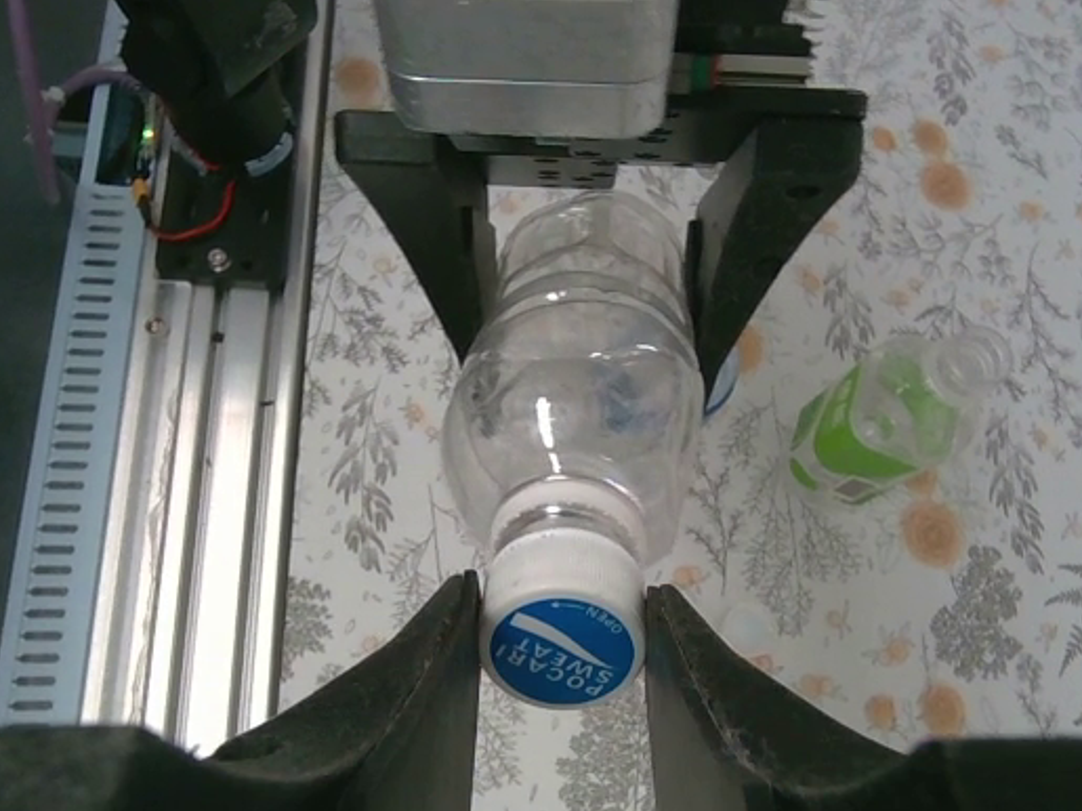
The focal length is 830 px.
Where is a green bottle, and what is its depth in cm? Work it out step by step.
Location: (870, 425)
Edge pixels: (858, 361), (940, 463)
Apparent span = sqrt((940 - 858)^2 + (463 - 361)^2) = 131 px
Physical span ≈ 6.4 cm
Depth = focal length * physical span / apparent span = 830 * 6.4 / 131 = 40.5 cm
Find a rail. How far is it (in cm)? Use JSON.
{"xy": [173, 412], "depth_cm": 45.0}
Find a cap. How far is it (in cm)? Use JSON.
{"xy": [562, 641], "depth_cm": 13.9}
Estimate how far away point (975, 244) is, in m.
0.580
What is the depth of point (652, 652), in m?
0.133
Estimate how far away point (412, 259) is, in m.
0.206
